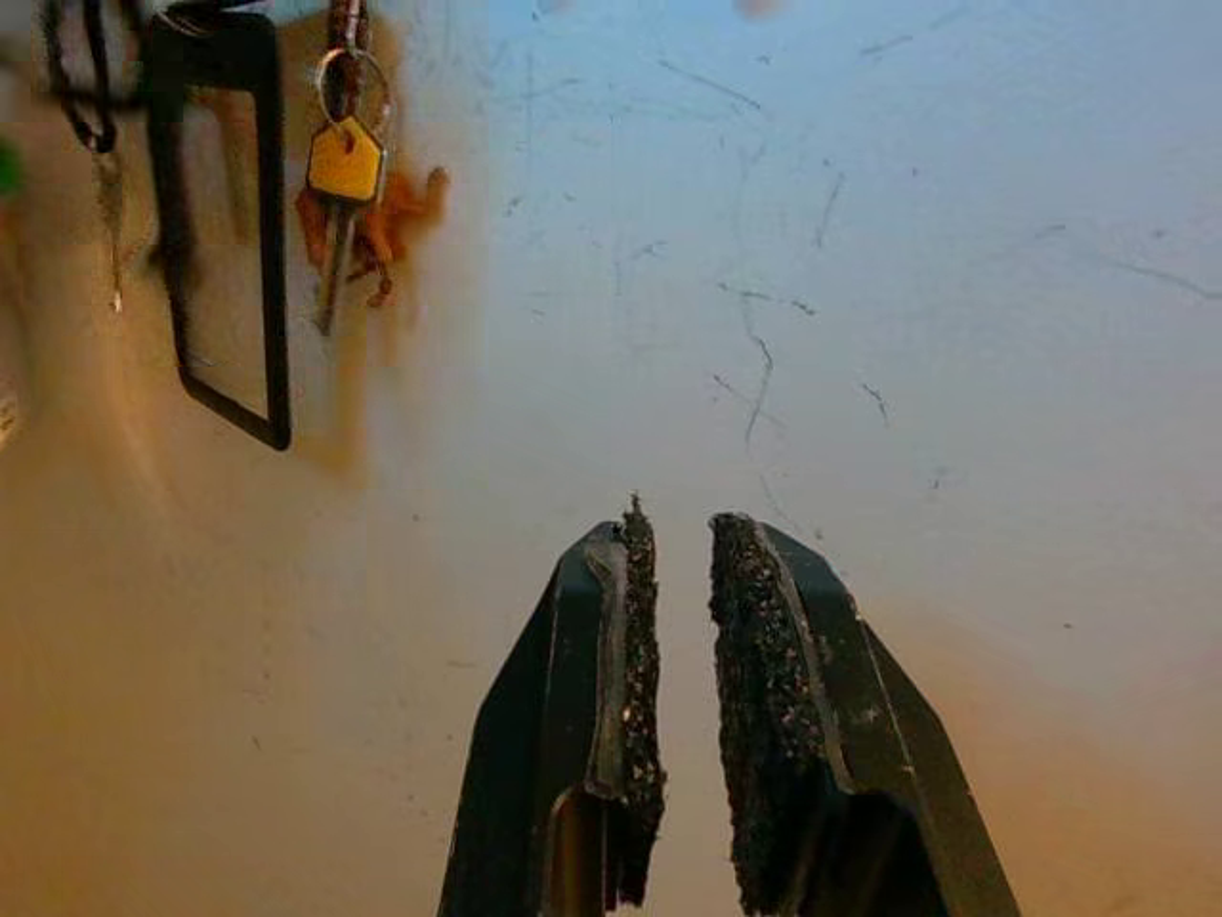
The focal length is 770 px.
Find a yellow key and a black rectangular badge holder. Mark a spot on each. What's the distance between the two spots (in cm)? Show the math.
Yellow key: at (346, 153), depth ≈ 17.2 cm
Black rectangular badge holder: at (210, 48), depth ≈ 18.1 cm
Gap across the image ≈ 4.5 cm
Depth gap = 18.1 − 17.2 = 0.9 cm
Total distance = √(gap across the image² + depth gap²) = √(4.5² + 0.9²) = 4.6 cm
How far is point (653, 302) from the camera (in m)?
0.153
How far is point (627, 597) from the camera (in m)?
0.088
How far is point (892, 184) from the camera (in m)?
0.129
